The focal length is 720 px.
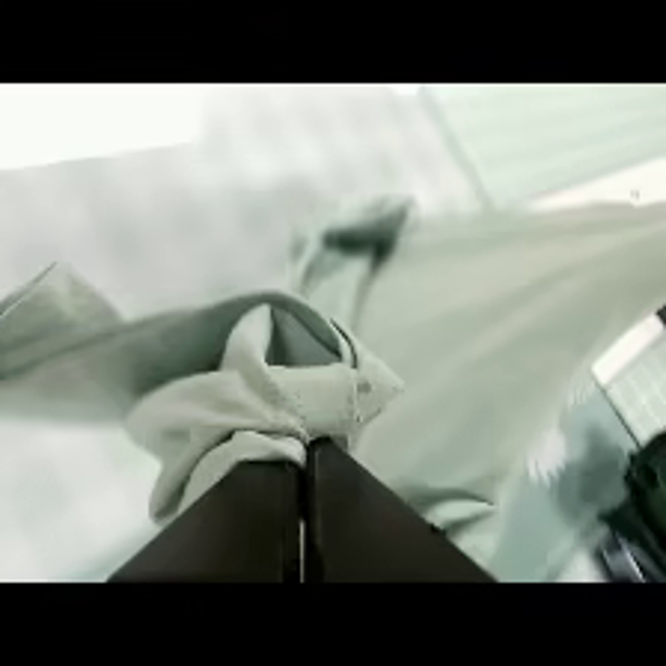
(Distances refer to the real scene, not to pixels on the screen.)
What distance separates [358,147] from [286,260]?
0.690 feet

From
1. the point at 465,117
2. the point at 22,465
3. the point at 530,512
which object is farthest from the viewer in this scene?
the point at 465,117

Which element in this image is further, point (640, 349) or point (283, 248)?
point (640, 349)

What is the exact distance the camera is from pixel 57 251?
571mm

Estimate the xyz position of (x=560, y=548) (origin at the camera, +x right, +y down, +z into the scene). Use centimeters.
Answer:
(27.2, 22.3, 77.8)

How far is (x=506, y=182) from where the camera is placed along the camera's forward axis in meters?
1.008

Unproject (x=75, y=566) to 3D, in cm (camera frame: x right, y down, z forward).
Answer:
(-16.5, 15.6, 50.2)

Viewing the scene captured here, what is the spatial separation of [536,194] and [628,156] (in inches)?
14.13

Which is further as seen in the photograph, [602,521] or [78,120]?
[602,521]

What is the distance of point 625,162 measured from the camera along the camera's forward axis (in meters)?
1.264

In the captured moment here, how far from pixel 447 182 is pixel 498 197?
101 mm

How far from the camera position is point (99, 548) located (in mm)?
515

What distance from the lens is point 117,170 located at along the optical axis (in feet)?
2.051

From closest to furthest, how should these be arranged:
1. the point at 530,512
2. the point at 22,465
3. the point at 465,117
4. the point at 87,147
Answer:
the point at 22,465 < the point at 87,147 < the point at 530,512 < the point at 465,117

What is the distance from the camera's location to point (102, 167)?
0.617m

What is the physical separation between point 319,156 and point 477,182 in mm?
275

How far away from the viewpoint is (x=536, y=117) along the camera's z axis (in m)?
1.129

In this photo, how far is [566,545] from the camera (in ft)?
2.575

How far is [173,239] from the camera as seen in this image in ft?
2.100

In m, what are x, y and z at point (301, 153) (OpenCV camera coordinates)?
(-0.009, -0.208, 0.775)

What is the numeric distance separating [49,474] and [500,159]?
772 mm

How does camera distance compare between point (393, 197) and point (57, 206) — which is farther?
point (393, 197)

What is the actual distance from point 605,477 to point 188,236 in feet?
1.920
